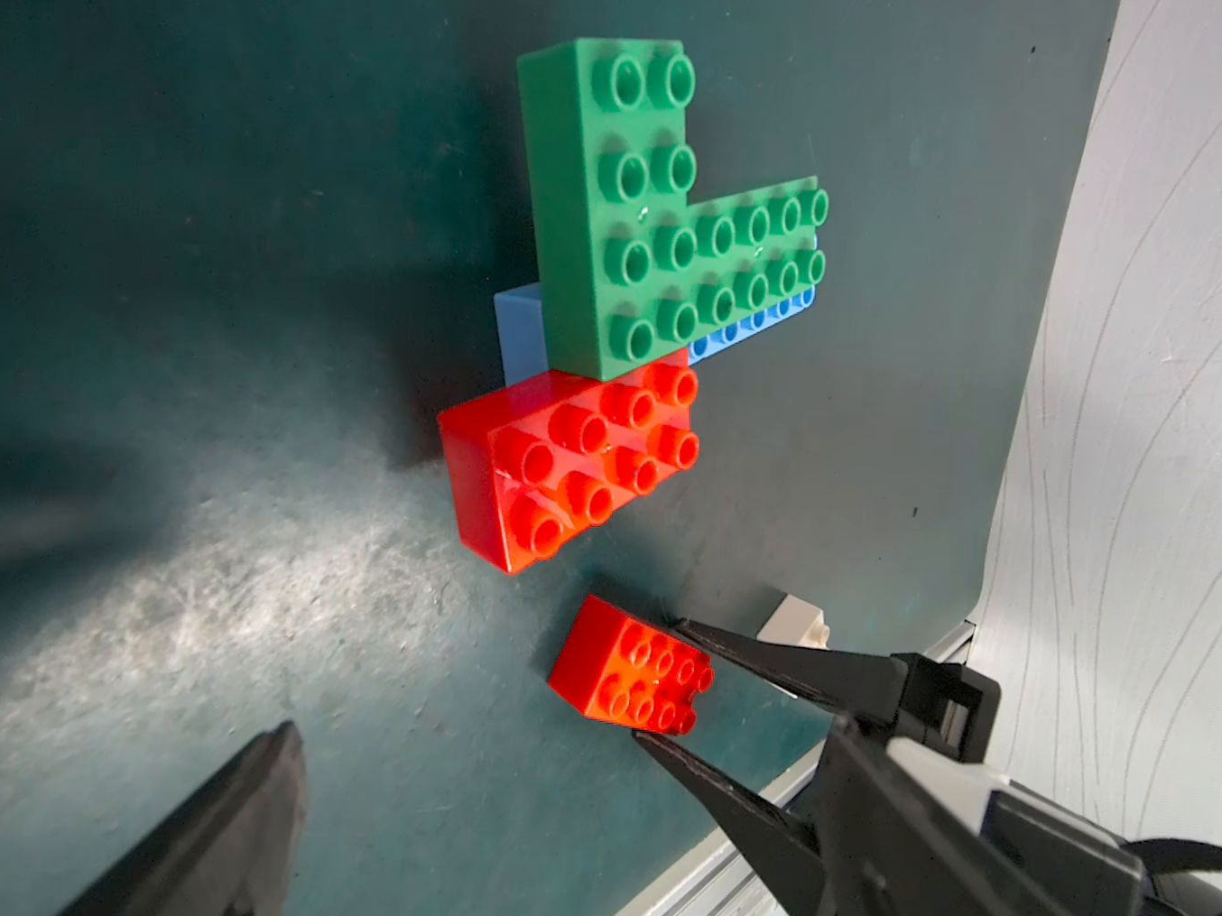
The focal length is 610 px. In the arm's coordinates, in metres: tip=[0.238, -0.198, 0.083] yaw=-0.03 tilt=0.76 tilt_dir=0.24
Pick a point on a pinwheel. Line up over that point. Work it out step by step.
Pinwheel: pixel (645, 263)
Going straight down, the gripper lands at: (365, 593)
Gap right in the image ≈ 0.051 m
Gap up in the image ≈ 0.073 m
Image right, in the arm's axes = (cos(yaw), sin(yaw)) = (cos(-0.03), sin(-0.03)) = (1.000, -0.030)
Image up, in the arm's axes = (-sin(yaw), cos(yaw)) = (0.030, 1.000)
Move = gap right * image right + gap up * image up = 0.051 * (1.000, -0.030) + 0.073 * (0.030, 1.000) = (0.053, 0.071) m
Target = tip + move = (0.238, -0.198) + (0.053, 0.071) = (0.291, -0.127) m
Length of the move = sqrt(0.053^2 + 0.071^2) = 0.089 m
Lined up before moving (within 0.02 m)? 0.089 >= 0.02, so no
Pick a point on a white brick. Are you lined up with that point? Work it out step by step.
White brick: pixel (794, 621)
Going straight down, the gripper lands at: (365, 593)
Gap right in the image ≈ 0.208 m
Gap up in the image ≈ -0.090 m
Image right, in the arm's axes = (cos(yaw), sin(yaw)) = (cos(-0.03), sin(-0.03)) = (1.000, -0.030)
Image up, in the arm's axes = (-sin(yaw), cos(yaw)) = (0.030, 1.000)
Move = gap right * image right + gap up * image up = 0.208 * (1.000, -0.030) + (-0.090) * (0.030, 1.000) = (0.205, -0.096) m
Target = tip + move = (0.238, -0.198) + (0.205, -0.096) = (0.443, -0.294) m
Length of the move = sqrt(0.205^2 + (-0.096)^2) = 0.226 m
Lined up (within 0.02 m)? 0.226 >= 0.02, so no
